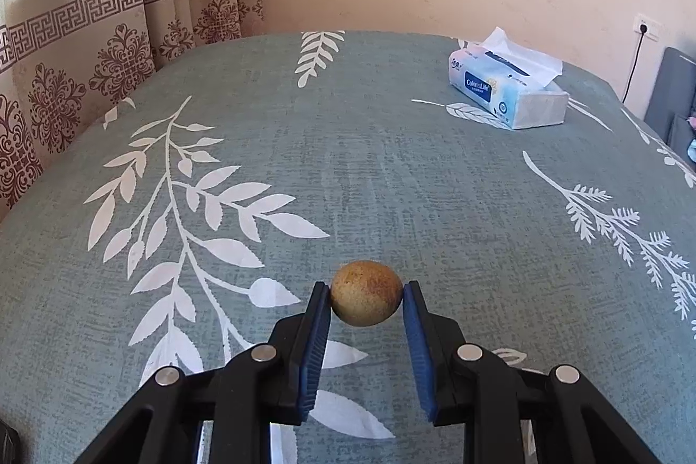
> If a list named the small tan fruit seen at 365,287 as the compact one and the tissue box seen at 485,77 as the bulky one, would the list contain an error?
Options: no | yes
no
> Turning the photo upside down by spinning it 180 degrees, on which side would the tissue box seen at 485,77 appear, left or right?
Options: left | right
left
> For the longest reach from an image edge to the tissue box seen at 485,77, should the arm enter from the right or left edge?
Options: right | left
left
